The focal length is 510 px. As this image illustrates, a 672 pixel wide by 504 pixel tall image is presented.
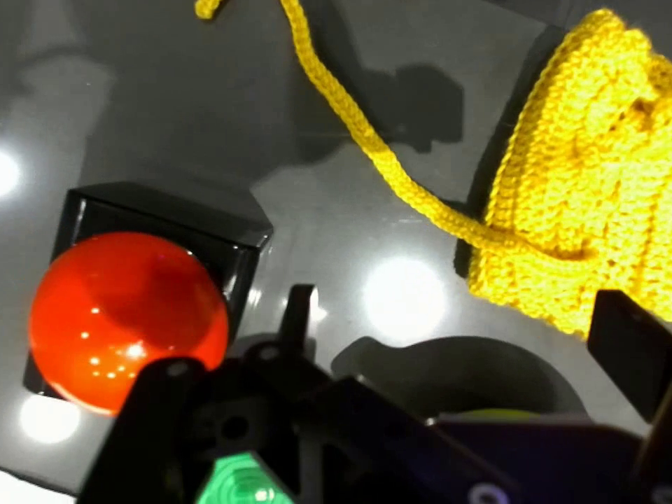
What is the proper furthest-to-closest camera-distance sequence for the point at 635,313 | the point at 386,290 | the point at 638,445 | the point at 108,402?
the point at 386,290 → the point at 108,402 → the point at 635,313 → the point at 638,445

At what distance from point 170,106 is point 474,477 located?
292mm

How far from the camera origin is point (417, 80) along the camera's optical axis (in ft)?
1.01

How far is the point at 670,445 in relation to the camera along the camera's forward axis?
0.08 m

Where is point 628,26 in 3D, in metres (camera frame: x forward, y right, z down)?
(0.304, 0.177, -0.137)

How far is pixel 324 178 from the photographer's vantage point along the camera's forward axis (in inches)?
12.55

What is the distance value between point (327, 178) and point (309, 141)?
0.081 ft

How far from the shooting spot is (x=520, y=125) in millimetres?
295

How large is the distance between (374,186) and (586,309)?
0.469 ft

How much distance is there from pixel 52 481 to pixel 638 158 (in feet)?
1.36

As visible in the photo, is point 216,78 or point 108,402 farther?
point 216,78

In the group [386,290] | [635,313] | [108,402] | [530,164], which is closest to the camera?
[635,313]

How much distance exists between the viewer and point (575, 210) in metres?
0.28

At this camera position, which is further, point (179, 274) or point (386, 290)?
point (386, 290)

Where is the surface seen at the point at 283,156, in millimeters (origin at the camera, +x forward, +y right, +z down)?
(316, -32, -58)

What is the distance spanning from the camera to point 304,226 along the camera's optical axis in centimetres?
32.4

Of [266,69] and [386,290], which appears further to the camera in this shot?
[386,290]

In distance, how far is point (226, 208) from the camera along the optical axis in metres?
0.32

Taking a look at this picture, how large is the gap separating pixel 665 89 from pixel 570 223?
8.5 cm

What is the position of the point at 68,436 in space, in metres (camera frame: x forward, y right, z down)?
(0.349, -0.176, 0.122)

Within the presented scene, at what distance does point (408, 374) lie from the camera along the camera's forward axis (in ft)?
1.12

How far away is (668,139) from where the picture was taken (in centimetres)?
26.1

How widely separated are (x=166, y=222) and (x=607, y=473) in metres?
0.21
